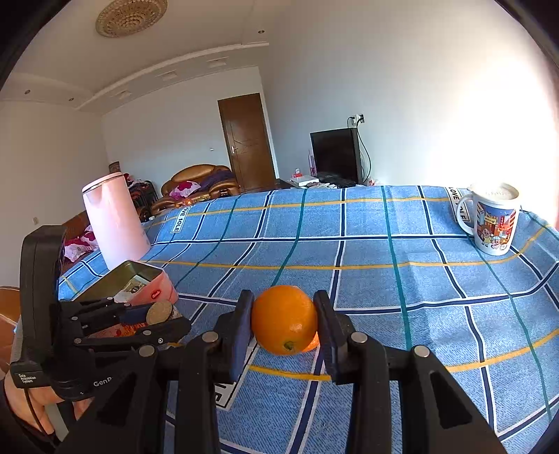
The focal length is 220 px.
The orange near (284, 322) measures 0.032 meters across.
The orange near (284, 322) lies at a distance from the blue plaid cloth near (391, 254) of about 0.241 meters.
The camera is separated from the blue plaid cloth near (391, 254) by 0.276 meters.
